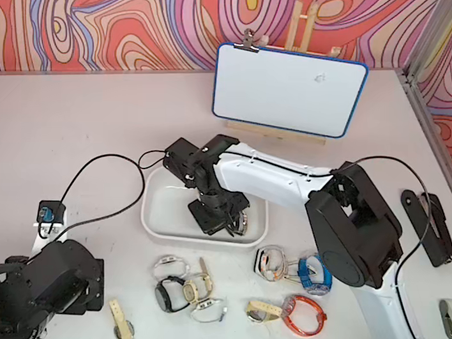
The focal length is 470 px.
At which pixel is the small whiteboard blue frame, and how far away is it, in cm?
(241, 79), 101.0 cm
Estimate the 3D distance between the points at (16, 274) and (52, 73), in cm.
80.8
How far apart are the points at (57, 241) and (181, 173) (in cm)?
33.4
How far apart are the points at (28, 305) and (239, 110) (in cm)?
69.3
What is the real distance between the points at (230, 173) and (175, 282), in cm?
29.3
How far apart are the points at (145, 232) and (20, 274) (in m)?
0.392
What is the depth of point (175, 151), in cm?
81.3
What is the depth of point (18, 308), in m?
0.499
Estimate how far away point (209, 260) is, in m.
0.905
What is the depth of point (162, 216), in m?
0.955
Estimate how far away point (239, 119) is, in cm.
108.9
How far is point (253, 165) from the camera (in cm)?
66.1
